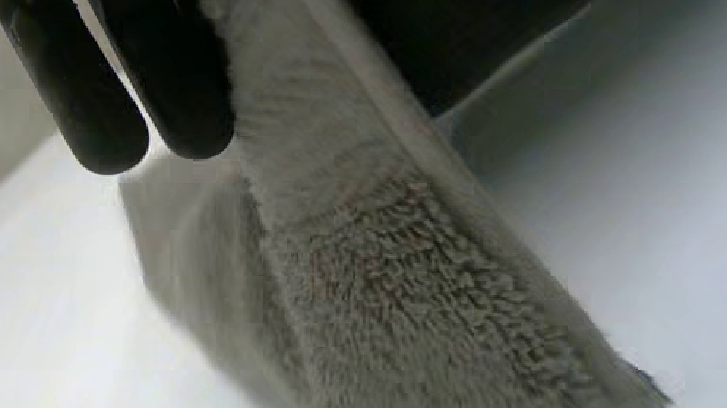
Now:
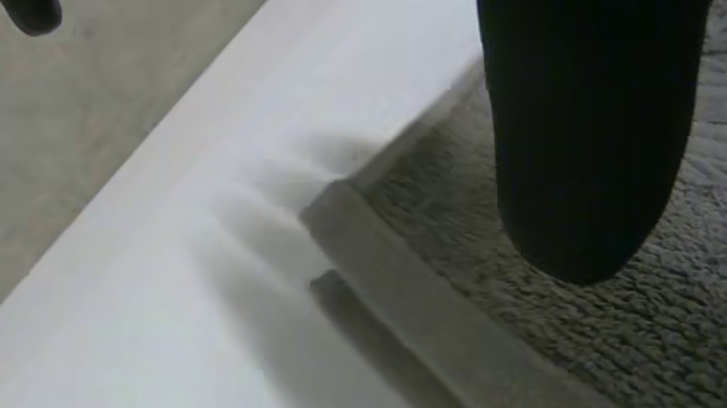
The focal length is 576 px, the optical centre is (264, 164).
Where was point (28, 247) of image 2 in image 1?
[46, 125]
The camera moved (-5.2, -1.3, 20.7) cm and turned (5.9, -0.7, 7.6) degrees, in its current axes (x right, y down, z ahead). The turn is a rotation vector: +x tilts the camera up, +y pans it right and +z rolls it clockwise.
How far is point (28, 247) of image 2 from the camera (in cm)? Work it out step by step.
Match in image 1: (46, 125)
Lens distortion: small
With the camera's turn undone = (46, 125) rotated by (-5.9, 0.7, -7.6) degrees = (54, 213)
Shift in y = 213 - 247 = -34 px
Pixels from centre = 213 - 164 = 49 px
Depth = (focal length * move down - pixels from centre * move ahead) / shift = (576 * (-1.3) - 49 * 20.7) / (-34) = (-748.8 - 1014.3) / (-34) = -1763.1 / (-34) = 51.9 cm
